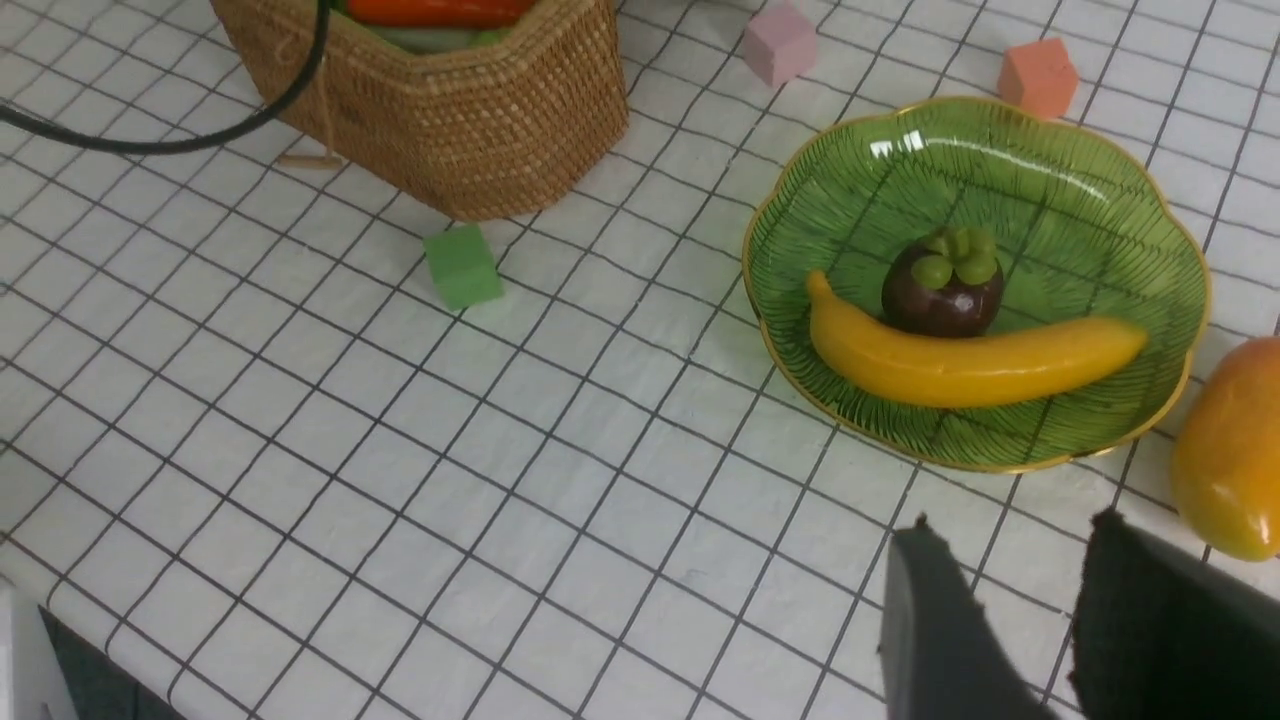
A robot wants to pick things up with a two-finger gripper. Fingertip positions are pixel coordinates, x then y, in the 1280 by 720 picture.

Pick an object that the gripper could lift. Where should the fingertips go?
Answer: [[422, 288], [512, 262]]

